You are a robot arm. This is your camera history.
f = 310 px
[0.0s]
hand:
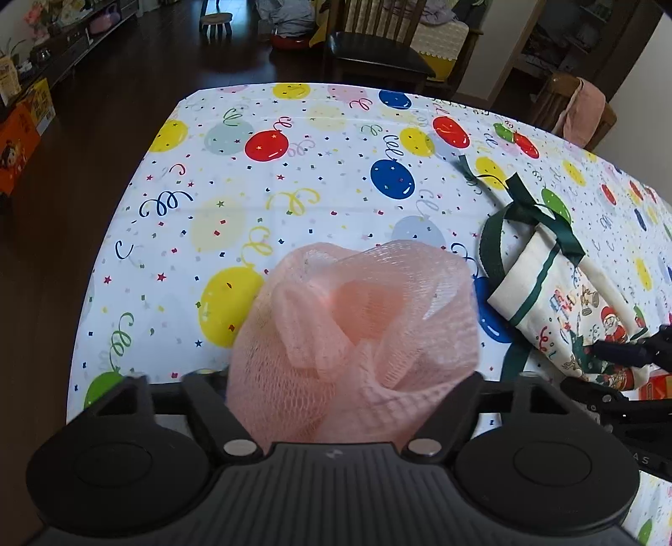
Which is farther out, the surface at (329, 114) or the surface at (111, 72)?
The surface at (111, 72)

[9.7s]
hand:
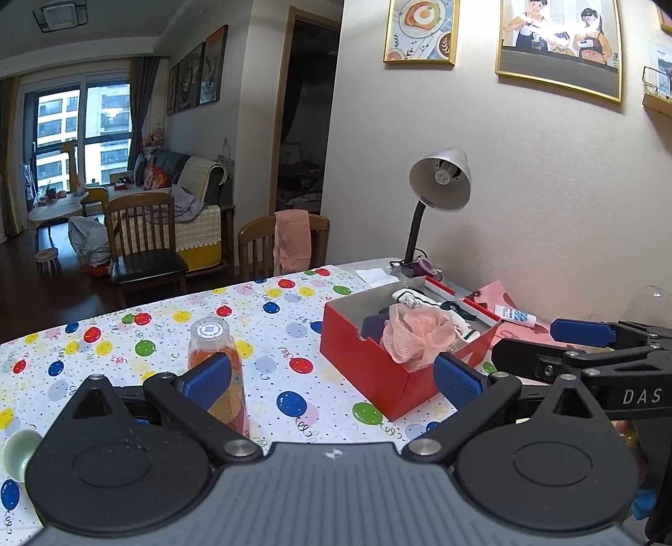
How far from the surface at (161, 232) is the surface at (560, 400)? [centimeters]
Roughly 199.7 centimeters

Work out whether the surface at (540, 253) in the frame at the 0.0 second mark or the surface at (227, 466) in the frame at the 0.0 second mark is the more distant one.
The surface at (540, 253) in the frame at the 0.0 second mark

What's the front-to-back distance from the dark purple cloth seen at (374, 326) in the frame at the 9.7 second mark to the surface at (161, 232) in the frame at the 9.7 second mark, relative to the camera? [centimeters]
Roughly 114.4 centimeters

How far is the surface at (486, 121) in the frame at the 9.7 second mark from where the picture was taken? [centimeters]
Roughly 76.0 centimeters

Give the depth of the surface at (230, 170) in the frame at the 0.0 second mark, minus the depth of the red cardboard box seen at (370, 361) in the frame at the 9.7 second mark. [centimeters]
-24.3 centimeters

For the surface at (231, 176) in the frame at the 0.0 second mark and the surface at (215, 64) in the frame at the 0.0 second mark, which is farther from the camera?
The surface at (215, 64) in the frame at the 0.0 second mark

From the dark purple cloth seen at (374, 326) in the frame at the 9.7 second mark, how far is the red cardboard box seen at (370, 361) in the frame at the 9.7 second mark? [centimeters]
Roughly 10.1 centimeters

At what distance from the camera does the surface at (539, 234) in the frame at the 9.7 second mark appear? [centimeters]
Roughly 73.2 centimeters

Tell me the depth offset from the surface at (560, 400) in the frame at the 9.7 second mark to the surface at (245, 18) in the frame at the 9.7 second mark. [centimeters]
Roughly 152.2 centimeters

